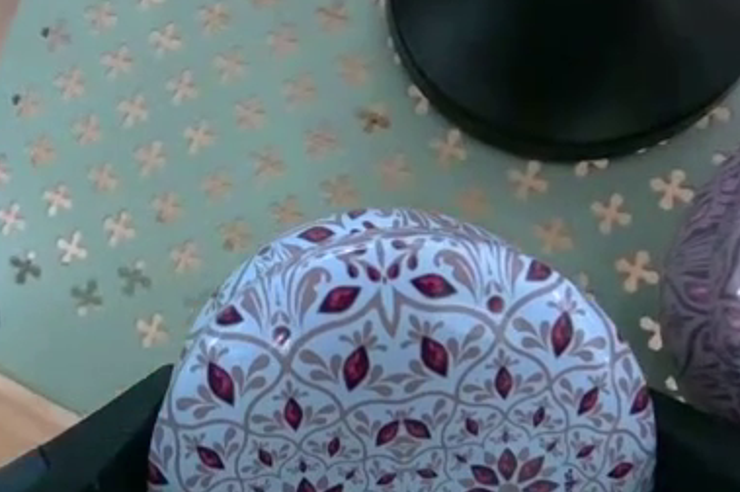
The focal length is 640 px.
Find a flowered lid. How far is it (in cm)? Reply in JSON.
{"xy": [405, 438], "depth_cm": 7.0}
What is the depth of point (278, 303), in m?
0.070
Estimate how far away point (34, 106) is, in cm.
13.7
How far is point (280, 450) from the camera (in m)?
0.070
